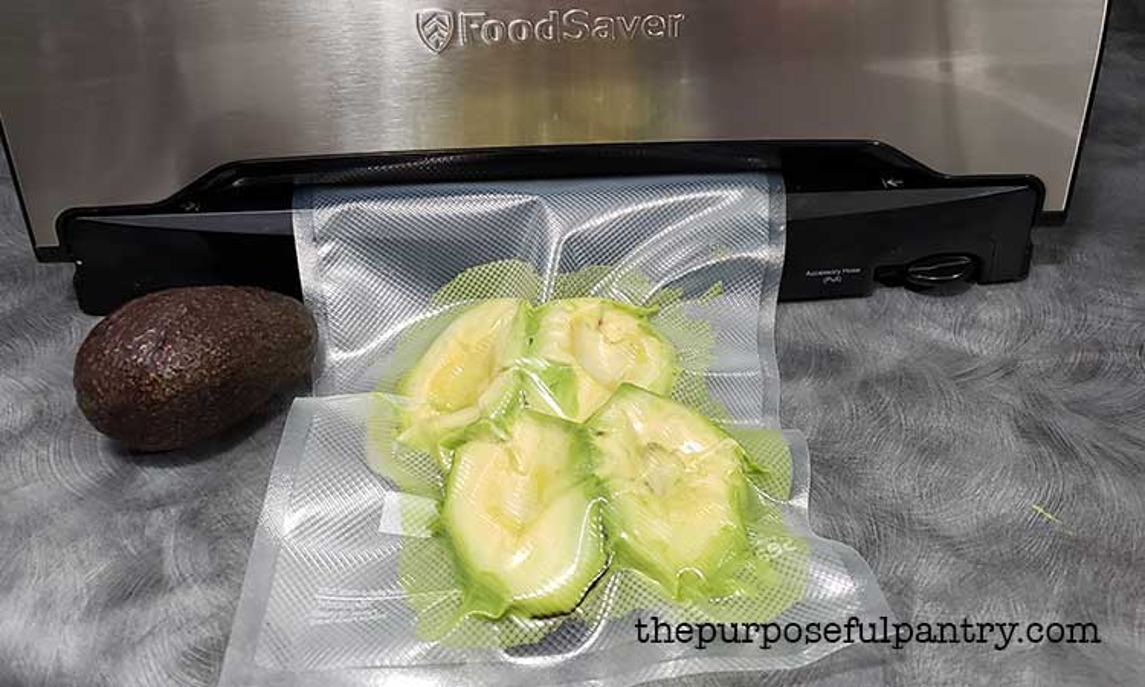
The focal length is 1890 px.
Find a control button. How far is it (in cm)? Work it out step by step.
Pixel: (941, 270)
Edge pixels: (904, 277), (977, 266)
Size in the image = sqrt((977 - 904)^2 + (277 - 266)^2) = 74 px
Actual size ≈ 3.2 cm
Depth = focal length * actual size / size in the image = 1890 * 3.2 / 74 = 81.7 cm
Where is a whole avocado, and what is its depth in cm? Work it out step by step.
Pixel: (191, 364)
Edge pixels: (78, 397), (313, 324)
Size in the image = sqrt((313 - 78)^2 + (397 - 324)^2) = 246 px
Actual size ≈ 9.4 cm
Depth = focal length * actual size / size in the image = 1890 * 9.4 / 246 = 72.2 cm
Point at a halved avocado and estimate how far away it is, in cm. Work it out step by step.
Pixel: (672, 493)
Edge pixels: (623, 387), (718, 596)
Size in the image = sqrt((718 - 623)^2 + (596 - 387)^2) = 230 px
Actual size ≈ 8.3 cm
Depth = focal length * actual size / size in the image = 1890 * 8.3 / 230 = 68.2 cm
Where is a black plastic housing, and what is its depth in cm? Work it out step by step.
Pixel: (820, 180)
Edge pixels: (64, 226), (1041, 203)
Size in the image = sqrt((1041 - 64)^2 + (226 - 203)^2) = 977 px
Actual size ≈ 41.1 cm
Depth = focal length * actual size / size in the image = 1890 * 41.1 / 977 = 79.5 cm
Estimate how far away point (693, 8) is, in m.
0.748
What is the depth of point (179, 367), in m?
0.708
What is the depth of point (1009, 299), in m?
0.824
